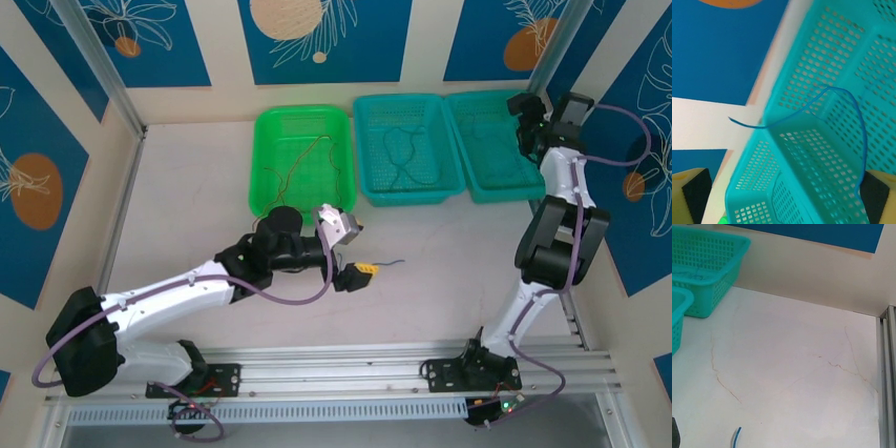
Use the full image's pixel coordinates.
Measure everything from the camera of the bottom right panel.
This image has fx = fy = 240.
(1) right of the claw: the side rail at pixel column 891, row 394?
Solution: yes
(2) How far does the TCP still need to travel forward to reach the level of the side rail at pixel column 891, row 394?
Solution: Still 27.0 cm.
